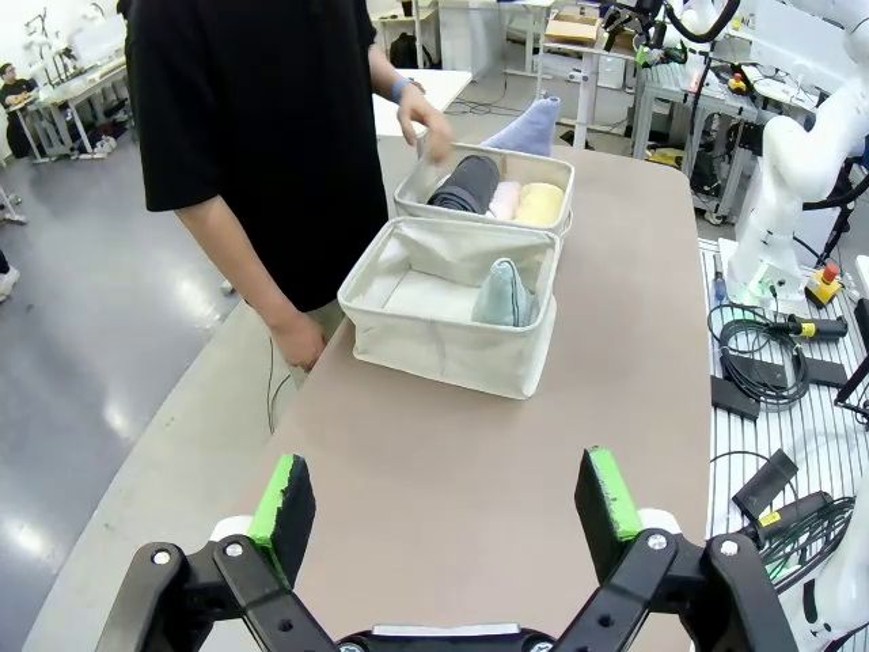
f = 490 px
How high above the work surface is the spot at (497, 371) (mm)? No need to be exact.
Around 46mm.
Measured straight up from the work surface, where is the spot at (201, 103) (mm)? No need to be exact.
Around 385mm.
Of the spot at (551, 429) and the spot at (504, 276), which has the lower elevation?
The spot at (551, 429).
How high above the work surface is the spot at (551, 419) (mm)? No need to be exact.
Around 0mm.
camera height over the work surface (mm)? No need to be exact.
Around 574mm.
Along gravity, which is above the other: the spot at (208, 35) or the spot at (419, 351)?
The spot at (208, 35).
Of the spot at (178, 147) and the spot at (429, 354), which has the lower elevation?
The spot at (429, 354).
